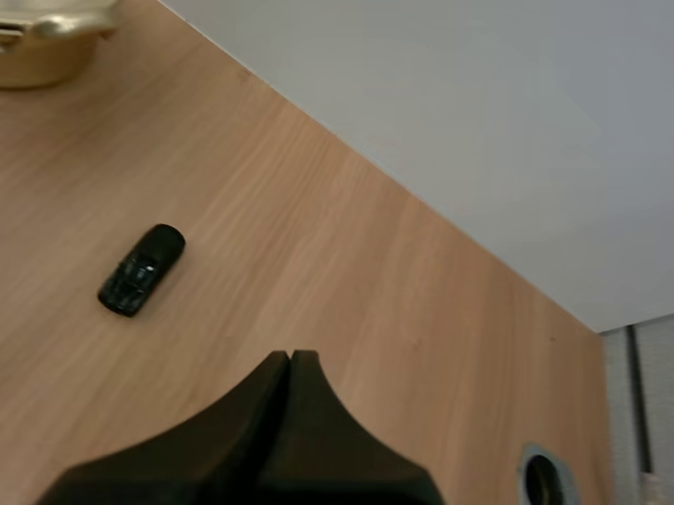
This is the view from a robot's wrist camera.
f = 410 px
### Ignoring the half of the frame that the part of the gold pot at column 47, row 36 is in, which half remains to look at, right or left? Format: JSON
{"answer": "right"}

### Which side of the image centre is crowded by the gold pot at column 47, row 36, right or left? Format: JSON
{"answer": "left"}

